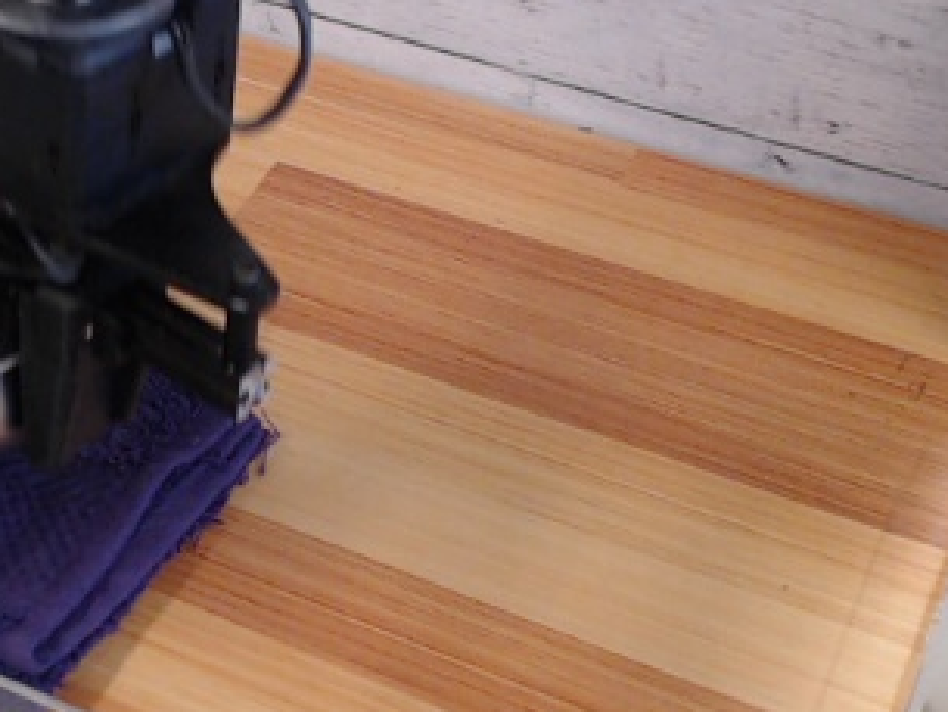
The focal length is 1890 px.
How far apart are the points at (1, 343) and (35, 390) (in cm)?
1.4
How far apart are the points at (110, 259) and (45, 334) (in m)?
0.02
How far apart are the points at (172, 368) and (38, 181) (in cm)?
4.3
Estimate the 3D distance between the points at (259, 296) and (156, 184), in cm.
3.7
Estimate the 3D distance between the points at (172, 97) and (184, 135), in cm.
1.1
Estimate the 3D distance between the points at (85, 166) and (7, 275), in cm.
3.8
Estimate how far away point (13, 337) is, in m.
0.39
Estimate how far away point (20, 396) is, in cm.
39.9
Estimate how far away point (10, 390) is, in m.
0.40
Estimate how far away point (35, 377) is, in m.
0.38
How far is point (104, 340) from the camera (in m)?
0.37
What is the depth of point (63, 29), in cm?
31.8
